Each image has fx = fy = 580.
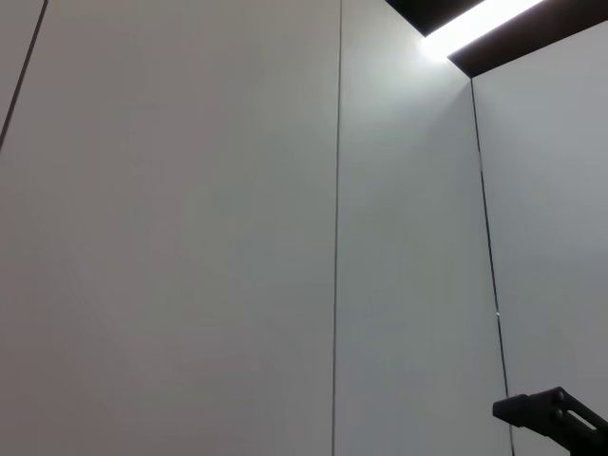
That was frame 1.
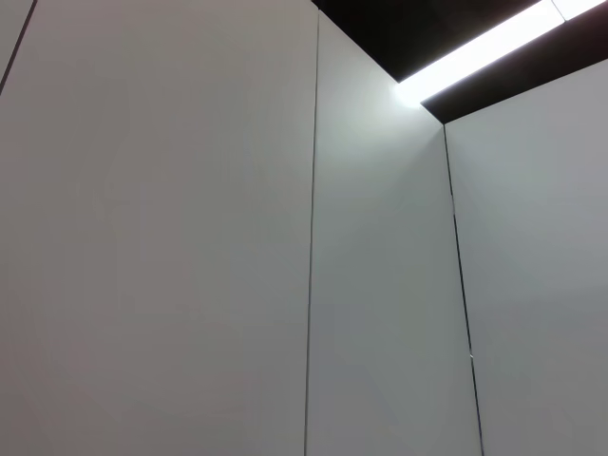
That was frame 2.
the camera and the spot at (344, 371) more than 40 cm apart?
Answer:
Yes
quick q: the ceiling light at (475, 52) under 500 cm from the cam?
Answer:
Yes
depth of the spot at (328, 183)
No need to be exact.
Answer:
It's roughly 80 cm from the lens.
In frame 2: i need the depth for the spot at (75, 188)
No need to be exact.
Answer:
I'd estimate 50 cm.
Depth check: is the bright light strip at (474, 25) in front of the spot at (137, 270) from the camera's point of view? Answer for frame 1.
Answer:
No
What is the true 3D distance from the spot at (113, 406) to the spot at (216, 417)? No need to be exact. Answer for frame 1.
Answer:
approx 10 cm
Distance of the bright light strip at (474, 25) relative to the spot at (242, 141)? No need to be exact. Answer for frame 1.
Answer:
My estimate is 241 cm.
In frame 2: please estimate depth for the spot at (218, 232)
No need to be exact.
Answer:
That's 61 cm.
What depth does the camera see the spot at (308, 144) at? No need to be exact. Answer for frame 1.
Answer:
About 72 cm from the camera.
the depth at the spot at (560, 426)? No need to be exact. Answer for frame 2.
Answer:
85 cm from the camera.
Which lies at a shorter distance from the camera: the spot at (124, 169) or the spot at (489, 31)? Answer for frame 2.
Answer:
The spot at (124, 169) is closest.
